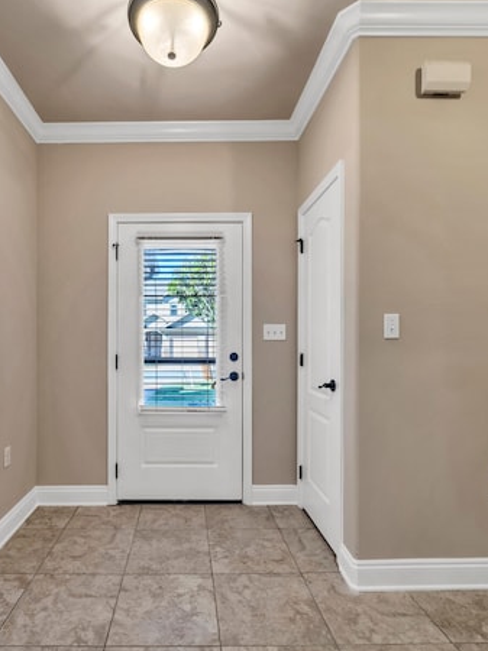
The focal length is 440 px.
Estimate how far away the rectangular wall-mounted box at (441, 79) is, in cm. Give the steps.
Opposite edges: (417, 80), (471, 79)
Actual span ≈ 24.4 cm
Apparent span = √((471 − 417)² + (80 − 79)²) = 54 px
Depth = focal length × actual span ÷ apparent span = 440 × 24.4 ÷ 54 = 198.8 cm
